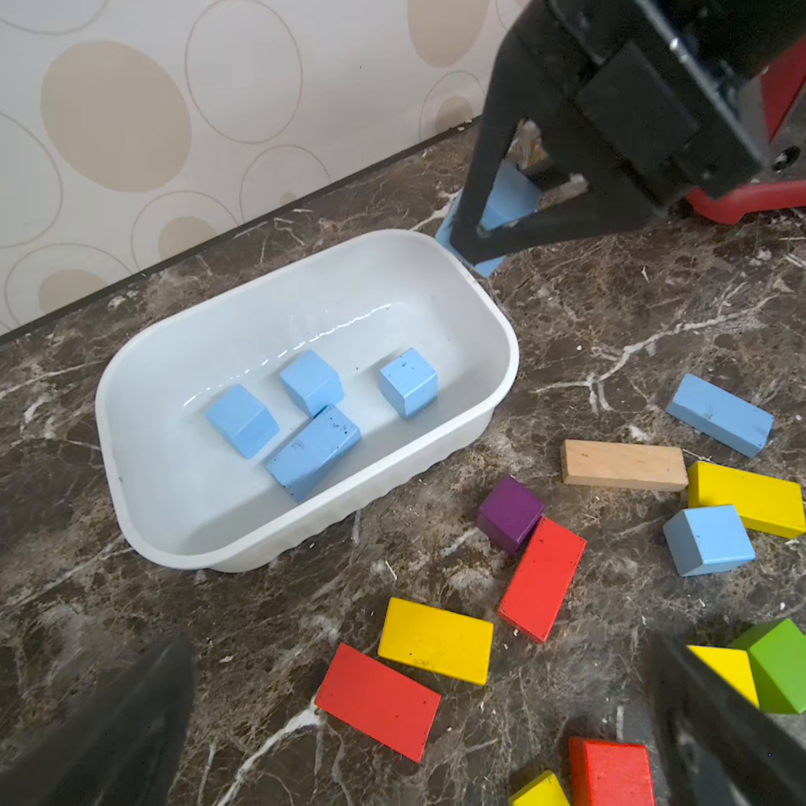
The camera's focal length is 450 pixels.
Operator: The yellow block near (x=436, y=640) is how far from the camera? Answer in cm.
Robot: Estimated at 24.6 centimeters.
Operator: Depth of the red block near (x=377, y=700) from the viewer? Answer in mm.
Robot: Depth: 233 millimeters.
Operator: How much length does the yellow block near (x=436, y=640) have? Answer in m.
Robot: 0.059 meters end to end.
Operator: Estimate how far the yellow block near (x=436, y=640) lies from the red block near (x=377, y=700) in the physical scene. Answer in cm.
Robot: Somewhere around 4.1 centimeters.
